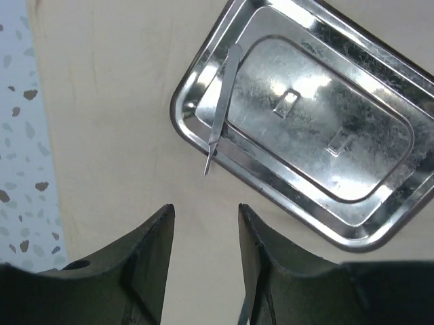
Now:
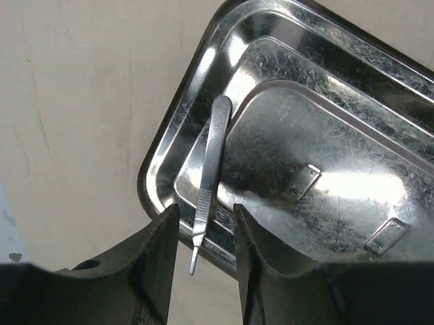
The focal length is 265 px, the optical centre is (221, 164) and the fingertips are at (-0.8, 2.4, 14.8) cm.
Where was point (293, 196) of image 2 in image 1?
[281, 114]
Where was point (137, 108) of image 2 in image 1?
[174, 51]
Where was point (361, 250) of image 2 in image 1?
[324, 152]
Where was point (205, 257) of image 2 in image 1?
[216, 162]
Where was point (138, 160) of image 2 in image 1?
[171, 89]
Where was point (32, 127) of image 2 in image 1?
[84, 64]
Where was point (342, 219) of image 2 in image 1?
[312, 130]
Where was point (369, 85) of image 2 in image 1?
[328, 38]
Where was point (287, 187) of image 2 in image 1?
[277, 107]
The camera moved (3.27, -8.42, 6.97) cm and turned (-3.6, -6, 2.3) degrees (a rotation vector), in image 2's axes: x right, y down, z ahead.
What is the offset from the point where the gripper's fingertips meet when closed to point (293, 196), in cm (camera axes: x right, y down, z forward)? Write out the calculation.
In image 1: (281, 114)
Lens distortion: small
With the camera's turn undone = (281, 114) rotated by (3.6, 6, -2.3) degrees = (310, 92)
Shift in y = 92 − 196 = -104 px
Pixels from centre = 92 − 164 = -72 px
Depth = (focal length × move down − pixels from centre × move ahead) / shift = (265 × (-8.42) − (-72) × 6.97) / (-104) = (-2231.3 − (-501.84)) / (-104) = -1729.46 / (-104) = 16.6 cm
Right of the camera = (x − centre x) × depth / focal length = (293 − 221) × 16.6 / 265 = 4.5 cm
Down from the camera = (y − centre y) × depth / focal length = (196 − 164) × 16.6 / 265 = 2.0 cm
Offset = (right, down, depth) − fingertips = (4.5, 2.0, 16.6) − (-0.8, 2.4, 14.8) = (5.3, -0.4, 1.8) cm
Would the fingertips close on that exact spot? no
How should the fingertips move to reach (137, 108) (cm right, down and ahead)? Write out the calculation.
In image 1: (174, 51)
Lens distortion: small
With the camera's turn undone = (174, 51) rotated by (3.6, 6, -2.3) degrees = (196, 34)
Shift in y = 34 − 108 = -74 px
Pixels from centre = 34 − 164 = -130 px
Depth = (focal length × move down − pixels from centre × move ahead) / shift = (265 × (-8.42) − (-130) × 6.97) / (-74) = (-2231.3 − (-906.1)) / (-74) = -1325.2 / (-74) = 17.9 cm
Right of the camera = (x − centre x) × depth / focal length = (137 − 221) × 17.9 / 265 = -5.7 cm
Down from the camera = (y − centre y) × depth / focal length = (108 − 164) × 17.9 / 265 = -3.8 cm
Offset = (right, down, depth) − fingertips = (-5.7, -3.8, 17.9) − (-0.8, 2.4, 14.8) = (-4.9, -6.2, 3.1) cm
Would the fingertips close on that exact spot? no
